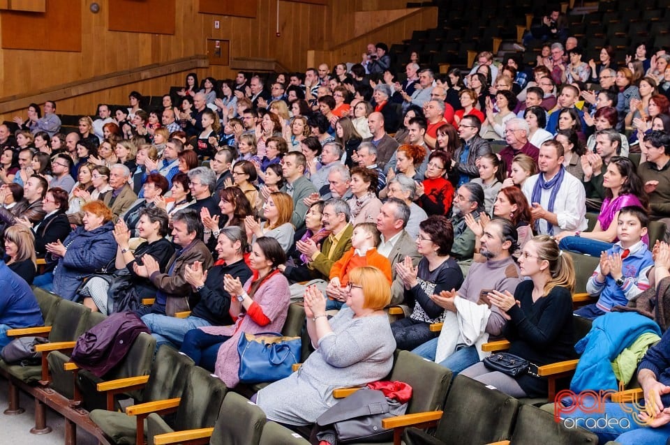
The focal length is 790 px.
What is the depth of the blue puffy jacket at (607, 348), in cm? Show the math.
Opposite edges: (639, 314), (575, 392)
Actual size: about 35.1 cm
Apparent size = sqrt((639 - 575)^2 + (392 - 314)^2) = 101 px
Depth = focal length * actual size / apparent size = 790 * 35.1 / 101 = 274.5 cm
